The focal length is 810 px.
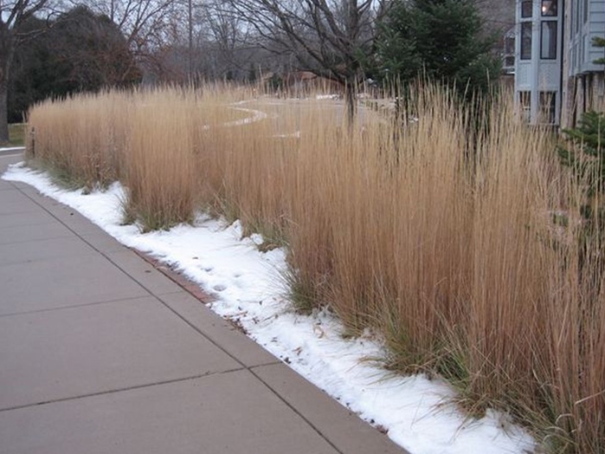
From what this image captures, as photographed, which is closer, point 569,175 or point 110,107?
point 569,175

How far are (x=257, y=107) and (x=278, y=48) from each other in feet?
14.8

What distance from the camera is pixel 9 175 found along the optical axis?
18421 millimetres

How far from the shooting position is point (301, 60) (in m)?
13.3

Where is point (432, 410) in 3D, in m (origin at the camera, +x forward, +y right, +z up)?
(4.08, 0.66, -0.93)

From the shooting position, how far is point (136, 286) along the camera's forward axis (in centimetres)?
716

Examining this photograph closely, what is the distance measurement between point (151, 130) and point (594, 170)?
7.40 meters

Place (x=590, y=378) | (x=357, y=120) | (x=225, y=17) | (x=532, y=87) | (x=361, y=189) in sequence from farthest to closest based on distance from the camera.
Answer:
1. (x=532, y=87)
2. (x=225, y=17)
3. (x=357, y=120)
4. (x=361, y=189)
5. (x=590, y=378)

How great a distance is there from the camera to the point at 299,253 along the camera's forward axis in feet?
19.7

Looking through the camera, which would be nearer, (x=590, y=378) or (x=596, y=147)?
(x=590, y=378)

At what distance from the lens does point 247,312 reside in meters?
6.11

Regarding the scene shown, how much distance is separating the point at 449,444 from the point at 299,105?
17.6 feet

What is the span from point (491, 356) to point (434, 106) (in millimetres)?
2211

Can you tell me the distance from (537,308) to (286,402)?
149cm

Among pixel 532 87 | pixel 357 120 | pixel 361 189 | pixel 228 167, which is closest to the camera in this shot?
pixel 361 189

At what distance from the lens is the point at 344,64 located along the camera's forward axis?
1310 centimetres

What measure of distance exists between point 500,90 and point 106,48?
3043 centimetres

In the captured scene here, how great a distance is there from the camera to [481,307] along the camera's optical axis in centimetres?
402

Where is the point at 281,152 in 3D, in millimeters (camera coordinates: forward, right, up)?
(8096, -207, 748)

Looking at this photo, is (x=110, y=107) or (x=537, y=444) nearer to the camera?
(x=537, y=444)

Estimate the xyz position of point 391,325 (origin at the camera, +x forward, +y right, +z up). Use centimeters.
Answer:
(474, 52, -58)

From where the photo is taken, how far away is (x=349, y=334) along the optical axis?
5.22 meters

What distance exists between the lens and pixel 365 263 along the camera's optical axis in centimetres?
528
